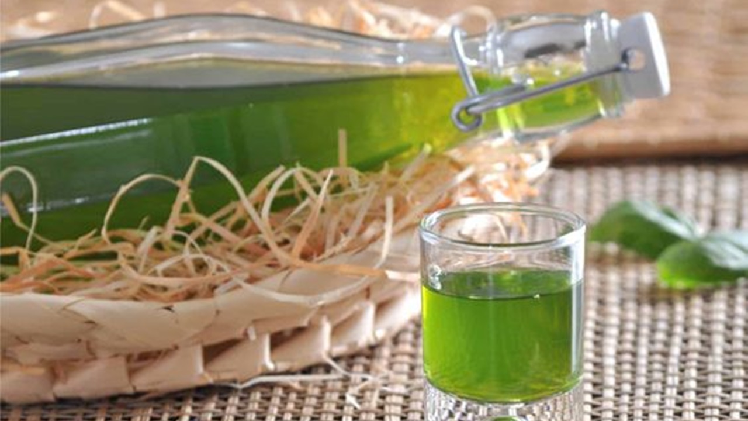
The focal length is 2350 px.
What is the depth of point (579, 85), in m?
0.719
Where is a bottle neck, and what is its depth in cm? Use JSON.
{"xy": [540, 76], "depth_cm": 72.7}
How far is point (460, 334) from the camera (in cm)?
63.5
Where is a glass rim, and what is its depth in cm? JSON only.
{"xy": [506, 207], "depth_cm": 66.3}
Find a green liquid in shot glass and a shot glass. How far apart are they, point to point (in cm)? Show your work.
Green liquid in shot glass: at (502, 334), depth ~ 63.1 cm
Shot glass: at (502, 312), depth ~ 63.0 cm
Gap in the image plane ~ 0.6 cm
Depth gap = 63.1 - 63.0 = 0.1 cm
Total distance = sqrt(gap in the image plane**2 + depth gap**2) = sqrt(0.6**2 + 0.1**2) = 0.6 cm
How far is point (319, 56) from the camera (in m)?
0.751
